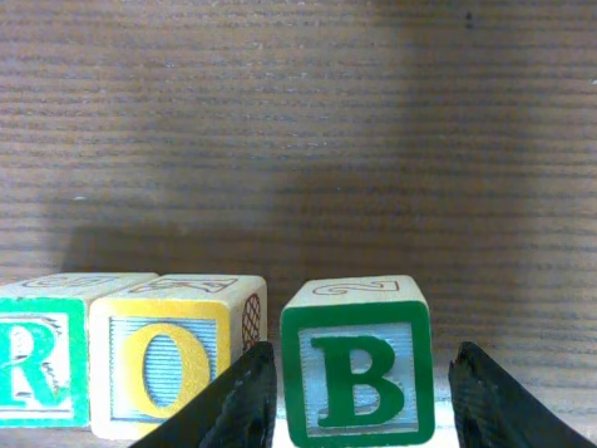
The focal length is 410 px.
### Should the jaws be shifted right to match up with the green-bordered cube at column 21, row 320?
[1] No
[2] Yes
[1] No

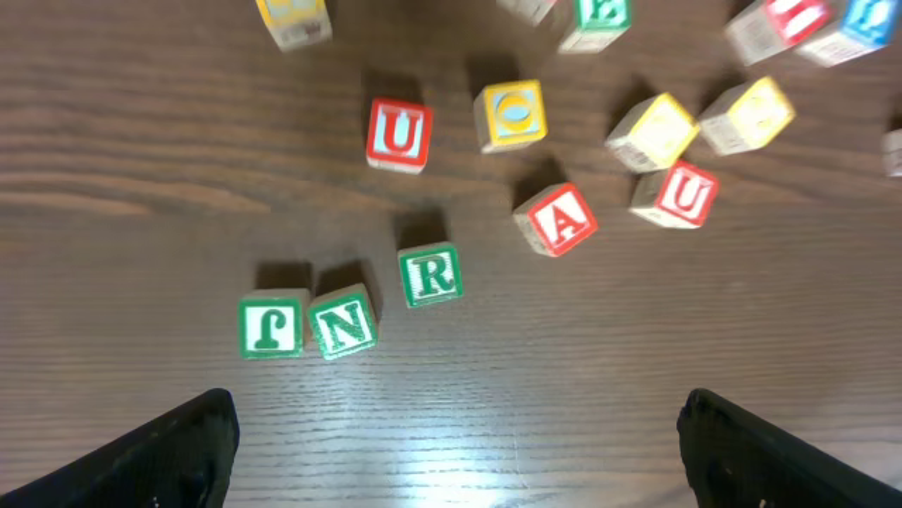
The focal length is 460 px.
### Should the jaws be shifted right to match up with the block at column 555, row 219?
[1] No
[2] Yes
[2] Yes

